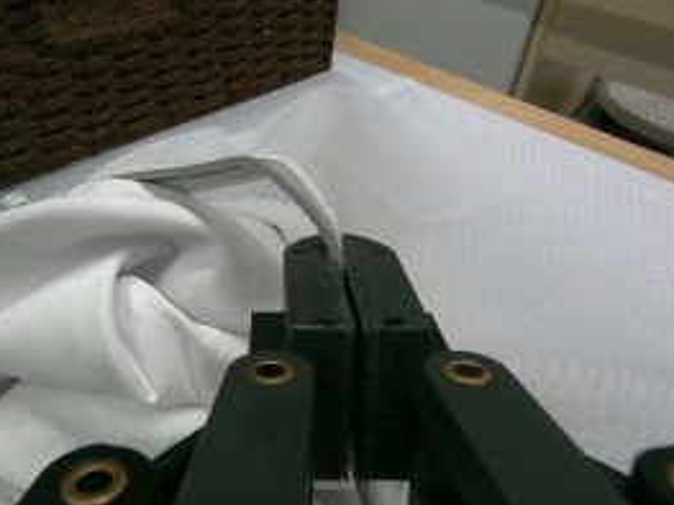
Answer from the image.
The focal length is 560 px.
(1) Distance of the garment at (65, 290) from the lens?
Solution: 92 millimeters
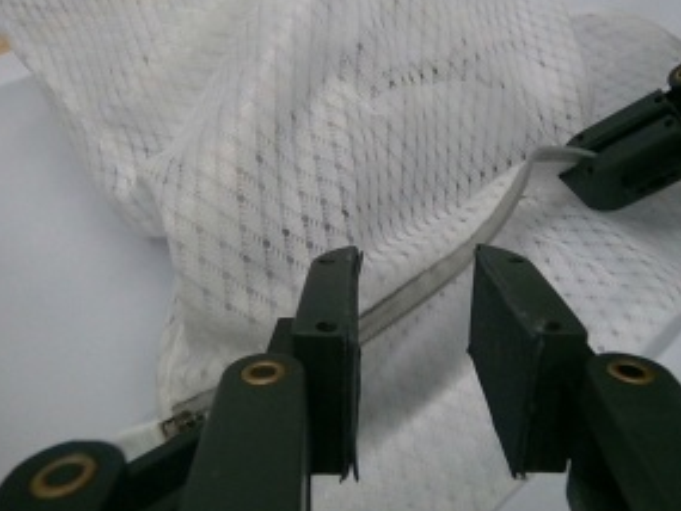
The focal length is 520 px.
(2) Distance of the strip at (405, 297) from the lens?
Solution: 165 millimeters
